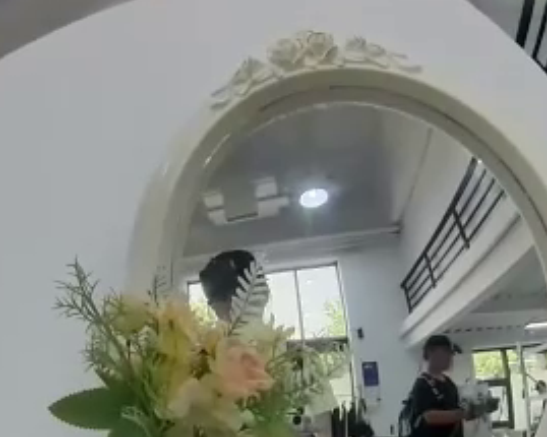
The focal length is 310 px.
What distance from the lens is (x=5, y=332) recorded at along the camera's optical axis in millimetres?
365

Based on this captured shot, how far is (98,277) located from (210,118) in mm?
281

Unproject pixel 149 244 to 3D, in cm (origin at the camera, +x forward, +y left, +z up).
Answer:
(35.3, 14.3, -2.6)

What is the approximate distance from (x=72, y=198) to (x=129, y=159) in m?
0.129

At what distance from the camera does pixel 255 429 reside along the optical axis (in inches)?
7.11

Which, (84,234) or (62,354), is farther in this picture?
(84,234)

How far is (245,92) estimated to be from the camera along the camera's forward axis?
0.475 metres

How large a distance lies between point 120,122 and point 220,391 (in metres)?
0.591

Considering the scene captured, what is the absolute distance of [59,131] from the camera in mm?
648

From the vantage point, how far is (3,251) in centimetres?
47.3

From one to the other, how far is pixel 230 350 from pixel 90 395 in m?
0.092

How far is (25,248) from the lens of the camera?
0.460 meters

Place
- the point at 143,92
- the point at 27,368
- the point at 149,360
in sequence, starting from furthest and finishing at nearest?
the point at 143,92 > the point at 27,368 > the point at 149,360

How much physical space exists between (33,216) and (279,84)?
0.499 metres

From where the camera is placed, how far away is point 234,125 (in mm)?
474

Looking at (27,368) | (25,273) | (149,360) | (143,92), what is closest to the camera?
(149,360)

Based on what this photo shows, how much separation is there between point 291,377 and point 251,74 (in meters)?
0.433

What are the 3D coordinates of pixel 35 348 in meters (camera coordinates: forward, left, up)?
(0.341, 0.352, -0.180)

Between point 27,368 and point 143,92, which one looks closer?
point 27,368

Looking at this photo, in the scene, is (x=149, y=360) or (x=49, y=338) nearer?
(x=149, y=360)

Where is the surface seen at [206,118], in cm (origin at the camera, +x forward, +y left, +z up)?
(45.8, 8.7, 14.4)

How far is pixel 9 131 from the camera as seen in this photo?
0.757 metres

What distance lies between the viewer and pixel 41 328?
0.360 m
